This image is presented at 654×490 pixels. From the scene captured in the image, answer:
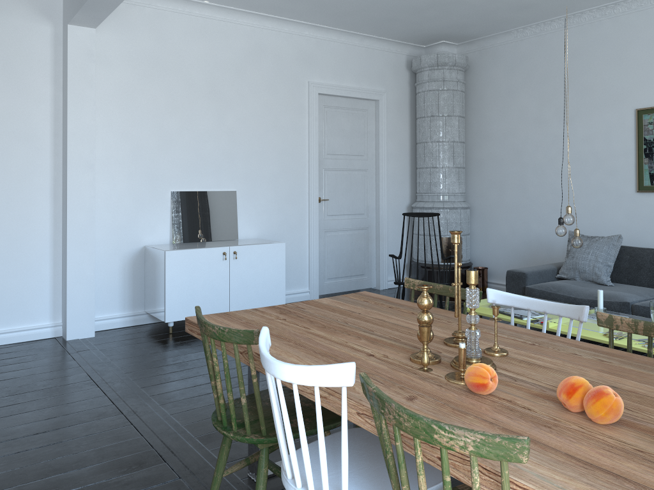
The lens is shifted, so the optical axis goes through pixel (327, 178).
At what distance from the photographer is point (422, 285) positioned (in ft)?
6.14

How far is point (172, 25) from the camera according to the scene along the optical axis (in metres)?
5.46

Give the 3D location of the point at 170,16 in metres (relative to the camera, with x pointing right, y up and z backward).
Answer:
(-1.52, 1.56, -5.45)

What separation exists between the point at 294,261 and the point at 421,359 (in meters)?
4.49

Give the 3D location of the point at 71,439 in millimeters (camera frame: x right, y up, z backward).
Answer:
(-1295, -1330, -2853)

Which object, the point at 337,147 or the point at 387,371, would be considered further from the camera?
the point at 337,147

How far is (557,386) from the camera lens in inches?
63.0

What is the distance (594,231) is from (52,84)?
5.41 metres

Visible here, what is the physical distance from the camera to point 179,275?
4.88m

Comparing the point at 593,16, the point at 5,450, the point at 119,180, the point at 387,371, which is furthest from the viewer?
the point at 593,16

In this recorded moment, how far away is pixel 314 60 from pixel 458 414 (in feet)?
17.8

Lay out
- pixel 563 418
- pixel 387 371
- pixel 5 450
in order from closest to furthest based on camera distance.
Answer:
pixel 563 418 → pixel 387 371 → pixel 5 450

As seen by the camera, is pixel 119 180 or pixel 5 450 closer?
pixel 5 450

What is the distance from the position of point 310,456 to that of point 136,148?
13.3 ft

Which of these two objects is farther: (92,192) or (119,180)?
(119,180)

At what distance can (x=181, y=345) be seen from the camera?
4.55m

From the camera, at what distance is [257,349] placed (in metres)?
1.95

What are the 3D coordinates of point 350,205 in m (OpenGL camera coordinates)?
(0.28, -0.33, -6.78)

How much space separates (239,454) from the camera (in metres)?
2.69

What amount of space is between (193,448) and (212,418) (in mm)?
864

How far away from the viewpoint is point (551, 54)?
6.25 metres

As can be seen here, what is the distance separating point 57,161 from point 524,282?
430 centimetres

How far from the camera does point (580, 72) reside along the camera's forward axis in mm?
5975
